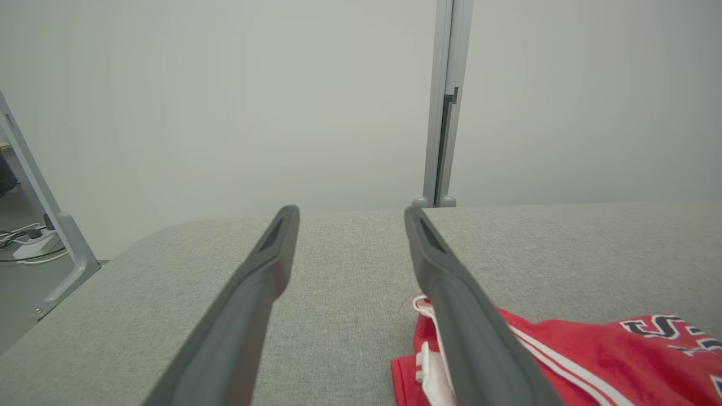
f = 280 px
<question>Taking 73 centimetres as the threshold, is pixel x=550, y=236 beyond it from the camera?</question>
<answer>No.</answer>
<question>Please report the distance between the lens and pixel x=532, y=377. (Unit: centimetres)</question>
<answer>Approximately 5.0 centimetres.</answer>
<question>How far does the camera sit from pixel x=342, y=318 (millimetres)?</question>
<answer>Approximately 235 millimetres.</answer>
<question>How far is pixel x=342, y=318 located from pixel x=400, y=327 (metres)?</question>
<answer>Approximately 0.050 metres.</answer>
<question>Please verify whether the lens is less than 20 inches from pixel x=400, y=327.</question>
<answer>Yes.</answer>
